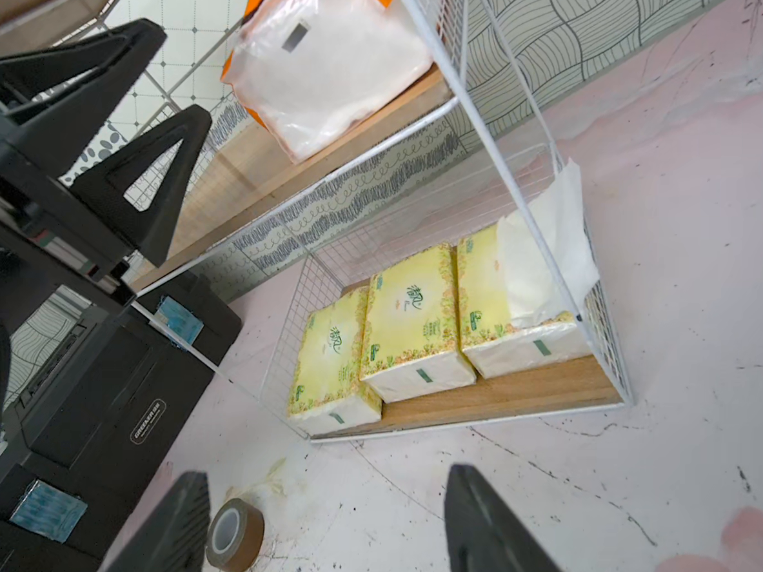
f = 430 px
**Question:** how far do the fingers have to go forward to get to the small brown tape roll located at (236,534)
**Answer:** 19.3 cm

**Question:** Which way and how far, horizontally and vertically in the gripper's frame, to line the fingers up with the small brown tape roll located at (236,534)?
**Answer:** 8.6 cm left, then 33.2 cm down

